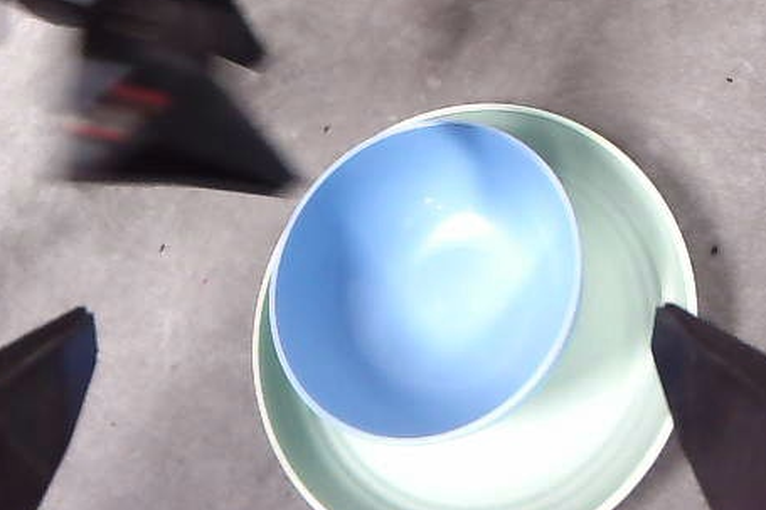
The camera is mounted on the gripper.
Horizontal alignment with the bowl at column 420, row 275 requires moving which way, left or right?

right

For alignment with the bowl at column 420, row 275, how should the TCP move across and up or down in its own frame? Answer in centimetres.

2.2 right / 11.8 down

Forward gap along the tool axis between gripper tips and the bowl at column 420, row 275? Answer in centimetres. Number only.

21.5

